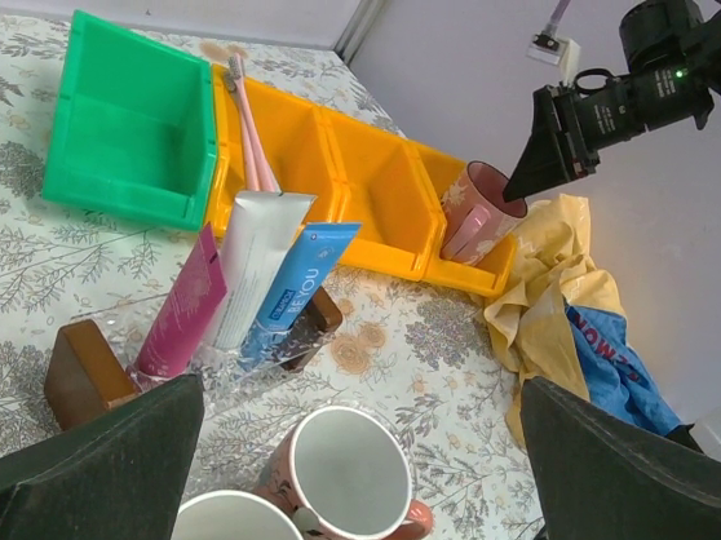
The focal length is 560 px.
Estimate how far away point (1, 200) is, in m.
0.421
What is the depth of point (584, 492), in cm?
10.7
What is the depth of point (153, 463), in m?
0.116
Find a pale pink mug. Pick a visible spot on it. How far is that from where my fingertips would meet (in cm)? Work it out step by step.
Where the fingertips would meet: at (362, 386), depth ≈ 14.9 cm
Pale pink mug: at (483, 218), depth ≈ 58.3 cm
Ahead = object depth - fingertip depth = 58.3 - 14.9 = 43.4 cm
Right of the fingertips ≈ 12.1 cm
Down from the fingertips ≈ -12.1 cm
Total distance = √(ahead² + right² + down²) = √(43.4² + 12.1² + (-12.1)²) = 46.7 cm
